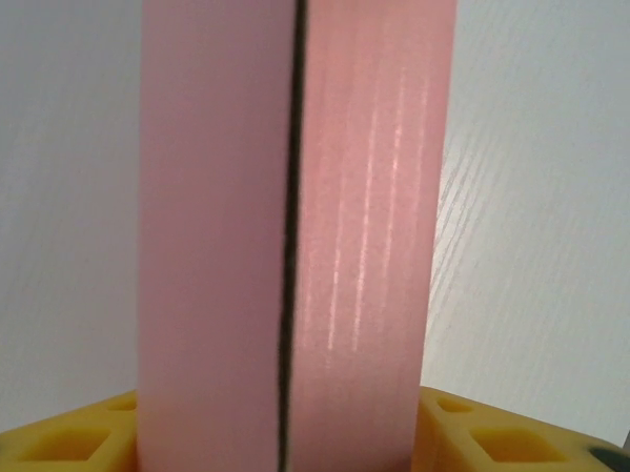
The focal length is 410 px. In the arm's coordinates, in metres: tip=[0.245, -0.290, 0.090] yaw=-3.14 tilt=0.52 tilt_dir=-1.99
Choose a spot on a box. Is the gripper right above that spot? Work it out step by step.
Box: at (293, 243)
Where the gripper would land: (298, 405)
Error right in the image: about -0.010 m
Error up in the image: about 0.035 m
Image right, in the arm's axes = (cos(yaw), sin(yaw)) = (cos(-3.14), sin(-3.14)) = (-1.000, -0.002)
Image up, in the arm's axes = (-sin(yaw), cos(yaw)) = (0.002, -1.000)
Move = error right * image right + error up * image up = -0.010 * (-1.000, -0.002) + 0.035 * (0.002, -1.000) = (0.010, -0.035) m
New position = tip + move = (0.245, -0.290) + (0.010, -0.035) = (0.255, -0.325) m
Length of the move = sqrt(0.010^2 + (-0.035)^2) = 0.036 m
Lined up (within 0.02 m)? 0.036 >= 0.02, so no
